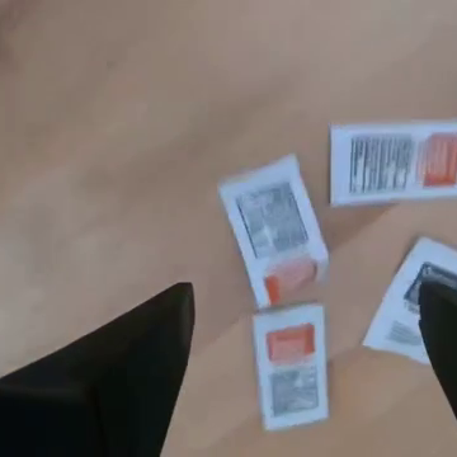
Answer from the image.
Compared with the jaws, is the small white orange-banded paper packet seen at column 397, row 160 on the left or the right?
right
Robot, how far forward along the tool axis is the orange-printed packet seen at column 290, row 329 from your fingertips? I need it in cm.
5.9
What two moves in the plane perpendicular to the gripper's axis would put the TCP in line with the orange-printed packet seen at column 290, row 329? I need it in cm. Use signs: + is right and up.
-0.3, -4.7
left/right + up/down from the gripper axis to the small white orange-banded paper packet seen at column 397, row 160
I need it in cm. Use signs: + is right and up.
4.1, 2.6
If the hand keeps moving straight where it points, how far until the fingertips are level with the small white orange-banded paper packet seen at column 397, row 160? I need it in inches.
2.8
